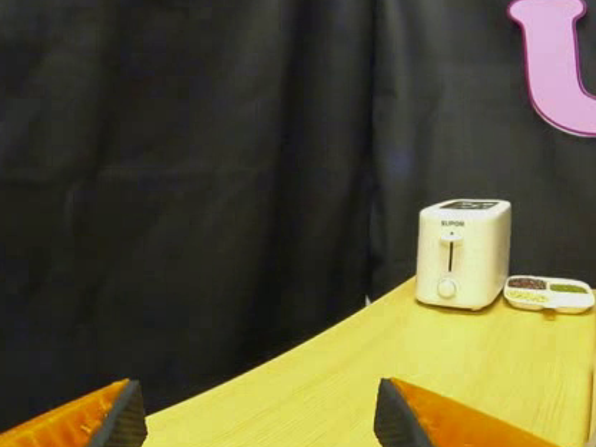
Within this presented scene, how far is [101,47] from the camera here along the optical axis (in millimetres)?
482

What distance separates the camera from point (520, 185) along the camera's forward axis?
2.504 feet

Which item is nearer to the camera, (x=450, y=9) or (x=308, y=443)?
(x=308, y=443)

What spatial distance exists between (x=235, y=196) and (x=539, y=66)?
0.587 meters

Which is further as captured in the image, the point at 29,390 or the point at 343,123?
the point at 343,123

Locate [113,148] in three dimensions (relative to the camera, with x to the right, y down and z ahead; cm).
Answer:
(-22.5, -10.3, 52.1)

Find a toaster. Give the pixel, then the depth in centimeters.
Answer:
(463, 252), 60.9 centimeters

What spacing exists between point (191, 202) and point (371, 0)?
613mm

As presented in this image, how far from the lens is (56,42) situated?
0.438m

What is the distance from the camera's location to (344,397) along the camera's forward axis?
40.6cm

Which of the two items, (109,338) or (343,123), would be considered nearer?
(109,338)

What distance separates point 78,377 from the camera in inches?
20.40

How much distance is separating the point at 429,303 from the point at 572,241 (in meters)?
0.320

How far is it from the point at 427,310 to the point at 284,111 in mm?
417

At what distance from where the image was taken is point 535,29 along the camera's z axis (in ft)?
2.209

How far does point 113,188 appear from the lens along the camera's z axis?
20.82 inches

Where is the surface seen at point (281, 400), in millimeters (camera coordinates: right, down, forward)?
(-12, 188, 398)

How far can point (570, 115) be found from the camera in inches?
26.34

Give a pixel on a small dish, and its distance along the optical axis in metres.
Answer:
[549, 292], 0.639 metres
